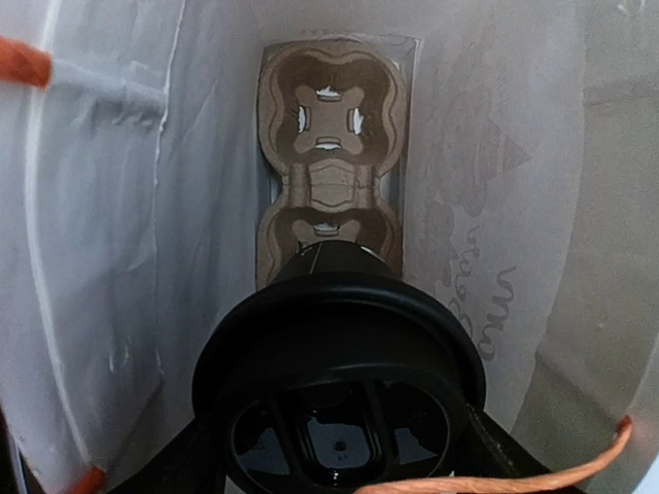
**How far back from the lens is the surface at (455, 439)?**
77 millimeters

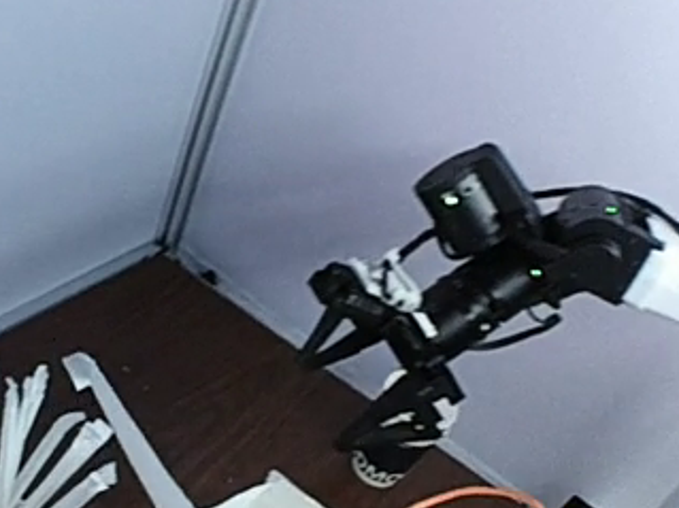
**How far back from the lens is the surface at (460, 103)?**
817 millimeters

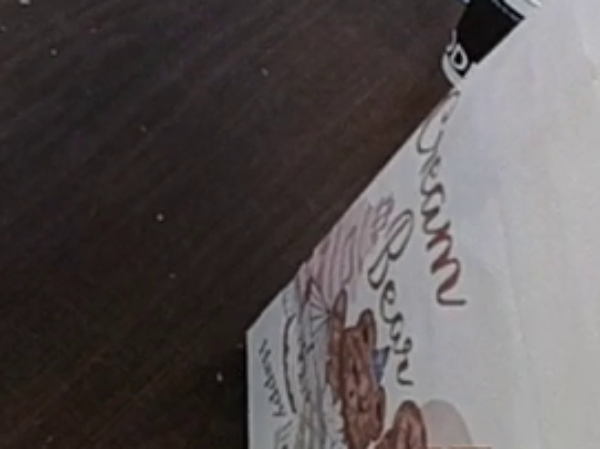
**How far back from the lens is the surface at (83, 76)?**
447 millimeters

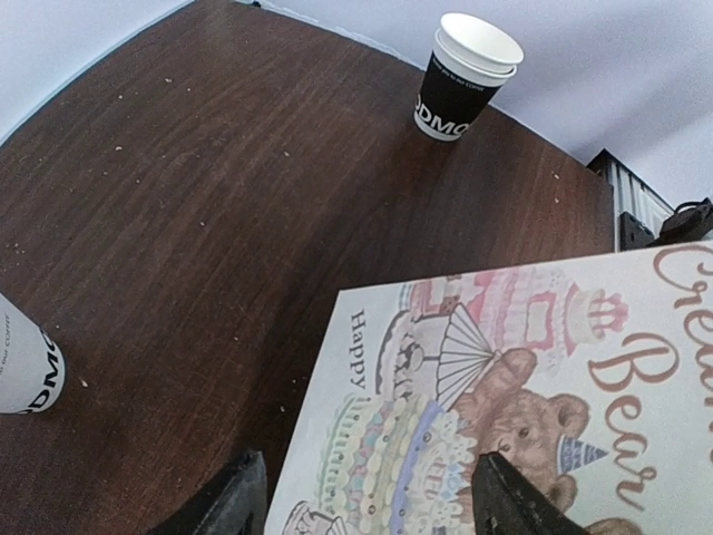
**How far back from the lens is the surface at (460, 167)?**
387 millimeters

